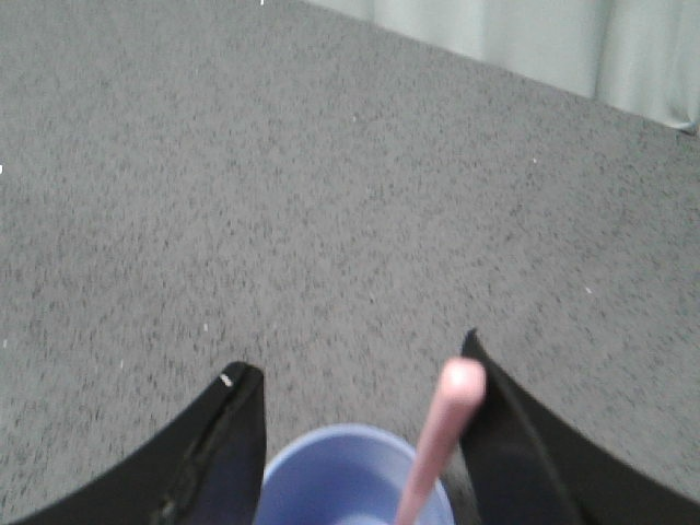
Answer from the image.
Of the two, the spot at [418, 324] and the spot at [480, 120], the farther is the spot at [480, 120].
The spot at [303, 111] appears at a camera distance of fifty-one centimetres.
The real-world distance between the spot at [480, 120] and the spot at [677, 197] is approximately seventeen centimetres.
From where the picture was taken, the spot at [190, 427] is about nine centimetres away.
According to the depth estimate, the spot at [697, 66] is forty-two centimetres from the camera.
